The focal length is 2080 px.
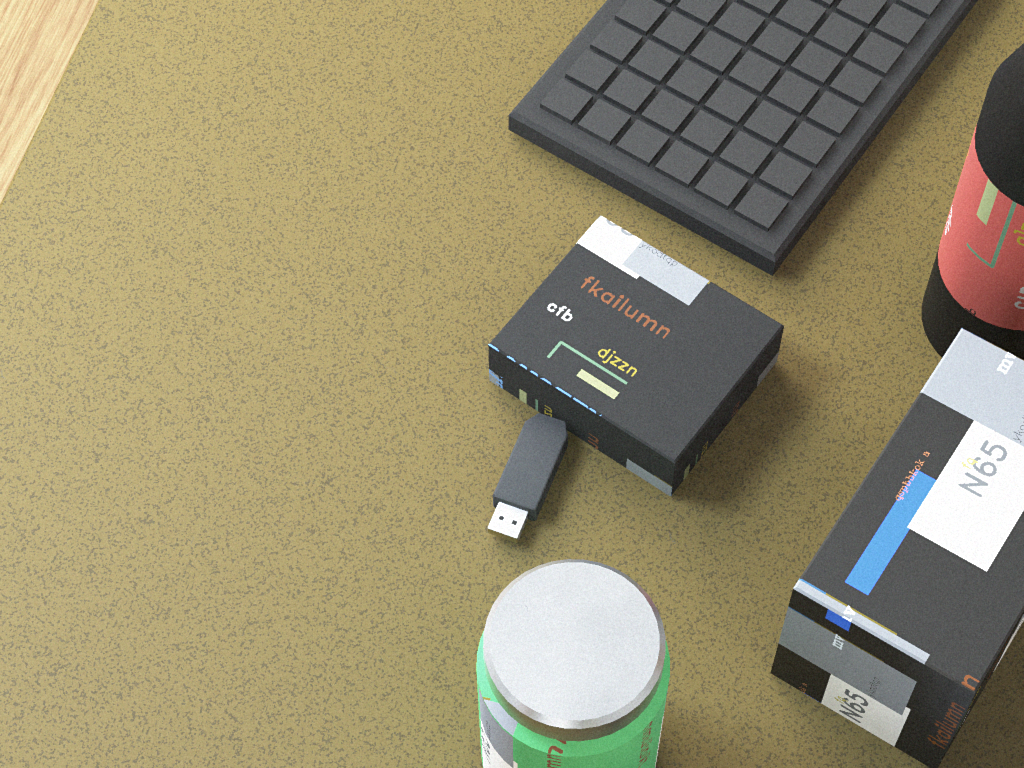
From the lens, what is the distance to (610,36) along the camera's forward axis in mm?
885

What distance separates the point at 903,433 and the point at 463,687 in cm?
18.3

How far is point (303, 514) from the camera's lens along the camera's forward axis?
2.599ft

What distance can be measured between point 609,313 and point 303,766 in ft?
0.679

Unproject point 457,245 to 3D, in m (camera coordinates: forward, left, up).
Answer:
(0.853, 0.022, 0.057)

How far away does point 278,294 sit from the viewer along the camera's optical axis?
0.841 m

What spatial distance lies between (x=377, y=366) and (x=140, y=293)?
0.338 feet

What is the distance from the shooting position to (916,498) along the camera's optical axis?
2.325ft

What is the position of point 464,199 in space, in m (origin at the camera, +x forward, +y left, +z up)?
(0.864, 0.020, 0.077)

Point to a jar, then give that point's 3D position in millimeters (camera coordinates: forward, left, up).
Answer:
(572, 671), at (646, -19, -89)

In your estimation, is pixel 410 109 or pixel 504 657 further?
pixel 410 109

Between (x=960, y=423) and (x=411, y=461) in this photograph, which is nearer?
(x=960, y=423)

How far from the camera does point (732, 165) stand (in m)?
0.852

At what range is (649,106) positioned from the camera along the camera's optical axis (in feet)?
2.842

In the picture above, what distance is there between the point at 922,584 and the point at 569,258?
203 mm

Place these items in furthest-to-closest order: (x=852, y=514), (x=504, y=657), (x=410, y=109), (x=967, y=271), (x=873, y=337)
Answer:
1. (x=410, y=109)
2. (x=873, y=337)
3. (x=967, y=271)
4. (x=852, y=514)
5. (x=504, y=657)

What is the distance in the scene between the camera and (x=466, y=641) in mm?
766

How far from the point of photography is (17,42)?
1677 mm
